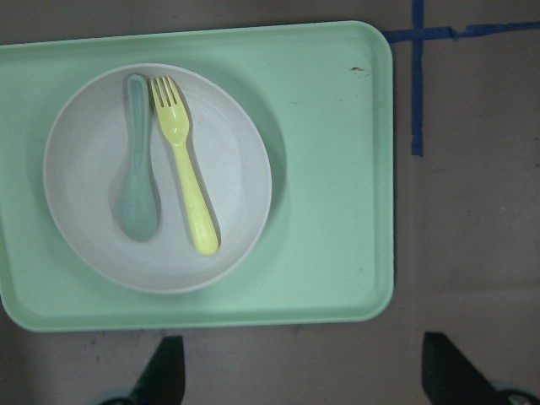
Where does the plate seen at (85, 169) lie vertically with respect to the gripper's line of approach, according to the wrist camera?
7 cm up
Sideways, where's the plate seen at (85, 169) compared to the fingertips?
18 cm to the left
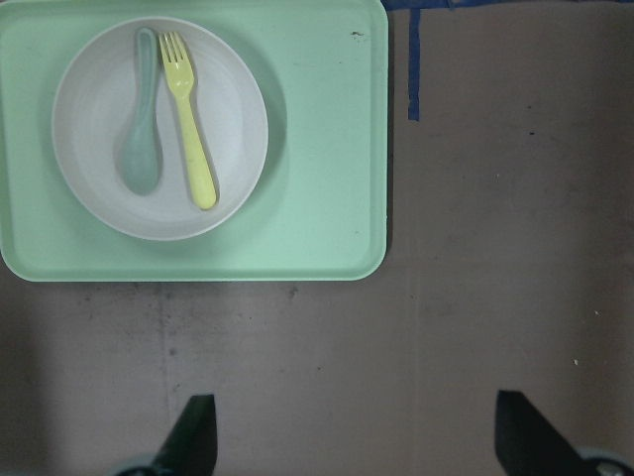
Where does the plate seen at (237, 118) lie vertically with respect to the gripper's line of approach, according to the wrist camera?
14 cm up
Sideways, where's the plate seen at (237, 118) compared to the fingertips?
9 cm to the left
